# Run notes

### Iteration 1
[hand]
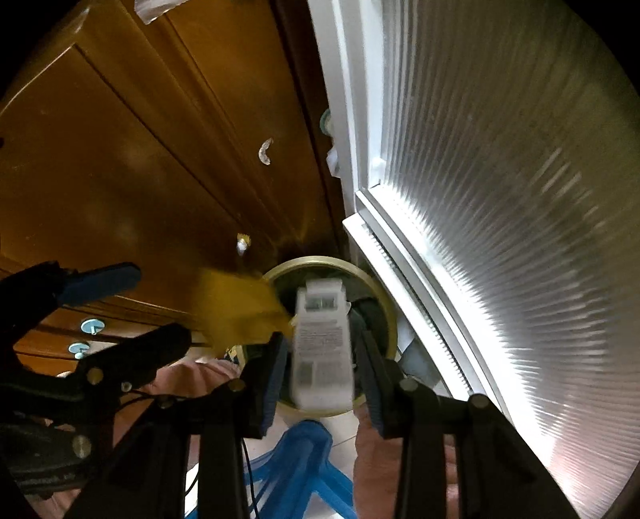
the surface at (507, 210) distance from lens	7.0 centimetres
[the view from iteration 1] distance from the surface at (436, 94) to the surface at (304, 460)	55.2 centimetres

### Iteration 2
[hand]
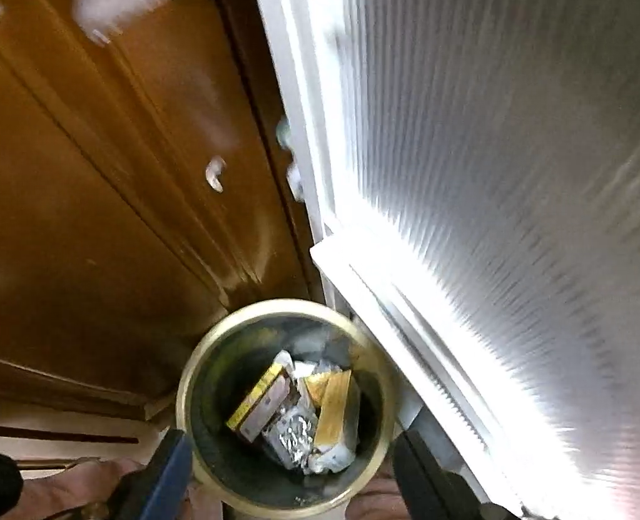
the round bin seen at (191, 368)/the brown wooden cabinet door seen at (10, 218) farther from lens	the round bin
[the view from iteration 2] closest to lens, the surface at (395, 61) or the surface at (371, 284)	the surface at (395, 61)

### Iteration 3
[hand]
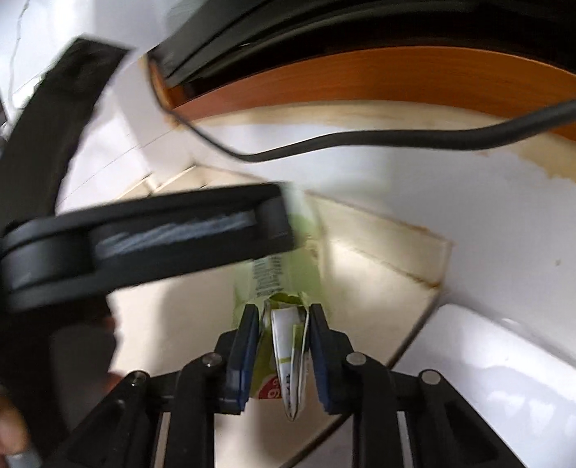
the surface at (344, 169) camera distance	16.5 centimetres

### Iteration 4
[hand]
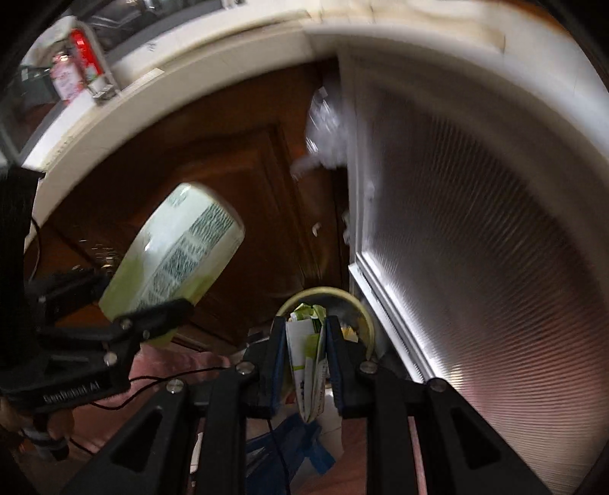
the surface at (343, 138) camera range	20.2 centimetres
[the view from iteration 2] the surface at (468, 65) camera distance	9.1 centimetres
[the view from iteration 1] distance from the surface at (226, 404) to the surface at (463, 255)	12.9 centimetres
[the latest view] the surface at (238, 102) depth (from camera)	17.4 centimetres
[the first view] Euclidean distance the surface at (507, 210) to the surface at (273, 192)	20.6 centimetres
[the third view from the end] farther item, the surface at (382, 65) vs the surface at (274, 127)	the surface at (274, 127)
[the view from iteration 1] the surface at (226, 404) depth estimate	6.6 centimetres
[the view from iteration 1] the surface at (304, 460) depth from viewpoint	38.8 centimetres
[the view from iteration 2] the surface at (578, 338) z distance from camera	11.2 centimetres
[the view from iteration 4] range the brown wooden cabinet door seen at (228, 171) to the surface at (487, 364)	33.0 centimetres
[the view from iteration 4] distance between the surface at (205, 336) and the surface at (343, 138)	54.0 centimetres
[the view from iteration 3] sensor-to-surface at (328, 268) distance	20.0 centimetres
